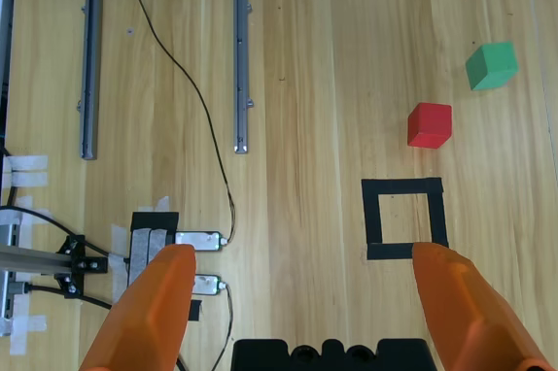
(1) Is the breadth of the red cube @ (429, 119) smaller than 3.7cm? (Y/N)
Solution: N
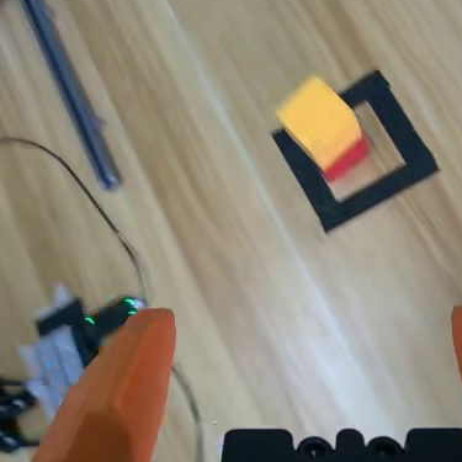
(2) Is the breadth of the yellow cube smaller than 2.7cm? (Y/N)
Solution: N
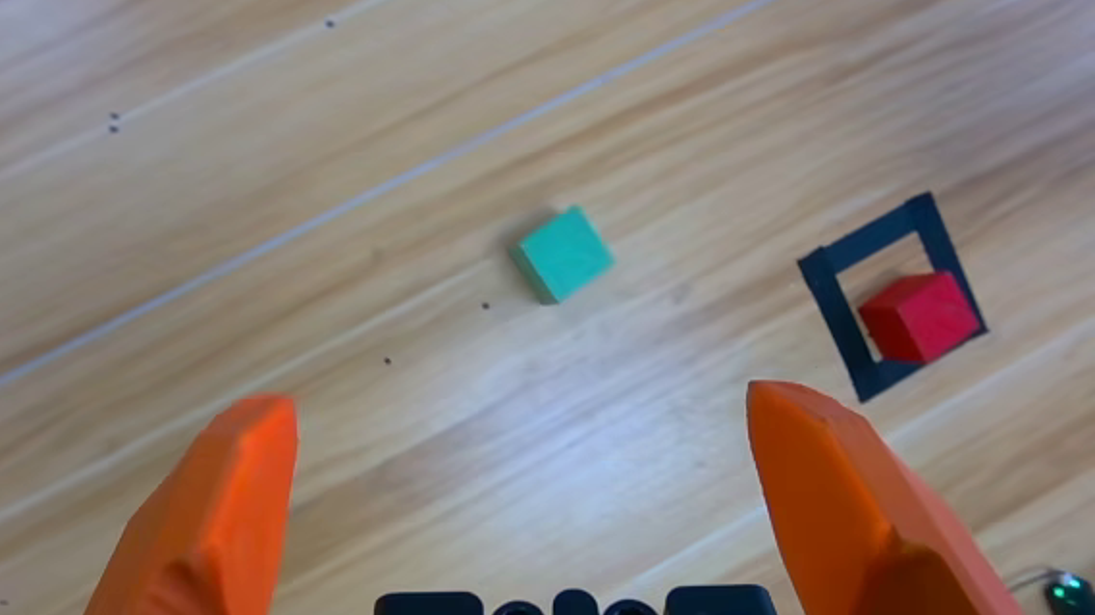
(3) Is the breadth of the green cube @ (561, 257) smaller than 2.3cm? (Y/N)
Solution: N
